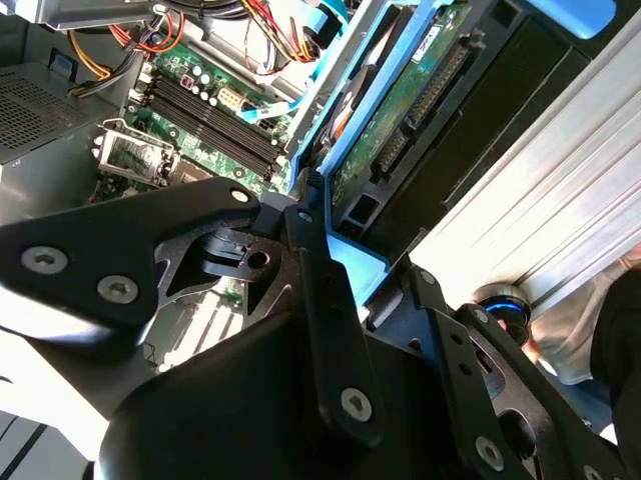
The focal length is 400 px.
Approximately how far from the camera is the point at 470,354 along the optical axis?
0.094 meters

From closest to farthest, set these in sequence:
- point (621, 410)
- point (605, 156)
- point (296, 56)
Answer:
1. point (296, 56)
2. point (605, 156)
3. point (621, 410)

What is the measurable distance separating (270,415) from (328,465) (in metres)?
0.012

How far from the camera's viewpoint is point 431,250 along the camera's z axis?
1.486 ft

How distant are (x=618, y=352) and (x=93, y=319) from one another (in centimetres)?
83.9

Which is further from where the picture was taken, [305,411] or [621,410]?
[621,410]

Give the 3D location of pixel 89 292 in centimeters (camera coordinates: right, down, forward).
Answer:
(-3.8, 0.9, 6.5)

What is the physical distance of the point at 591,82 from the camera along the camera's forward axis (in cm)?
34.6

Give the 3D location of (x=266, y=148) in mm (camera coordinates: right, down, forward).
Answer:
(-51, -87, 384)

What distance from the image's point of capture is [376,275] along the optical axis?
0.137 meters

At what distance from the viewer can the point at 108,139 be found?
377 mm

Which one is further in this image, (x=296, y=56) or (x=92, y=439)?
(x=296, y=56)

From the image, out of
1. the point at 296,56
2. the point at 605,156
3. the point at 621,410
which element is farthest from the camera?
the point at 621,410

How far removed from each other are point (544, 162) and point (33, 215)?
1.575 ft

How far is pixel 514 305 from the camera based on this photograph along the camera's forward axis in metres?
0.448

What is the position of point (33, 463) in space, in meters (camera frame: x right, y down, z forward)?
(-0.785, 0.621, 1.079)

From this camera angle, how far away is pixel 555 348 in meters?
0.737

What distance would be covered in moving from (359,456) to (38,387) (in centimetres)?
5.4

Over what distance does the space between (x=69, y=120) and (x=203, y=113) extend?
0.373 ft

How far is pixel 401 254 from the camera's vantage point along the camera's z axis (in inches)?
5.35

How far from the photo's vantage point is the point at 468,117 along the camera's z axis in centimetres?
11.3

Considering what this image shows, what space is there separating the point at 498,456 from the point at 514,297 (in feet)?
1.402

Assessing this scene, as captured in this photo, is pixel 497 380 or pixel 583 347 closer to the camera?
pixel 497 380
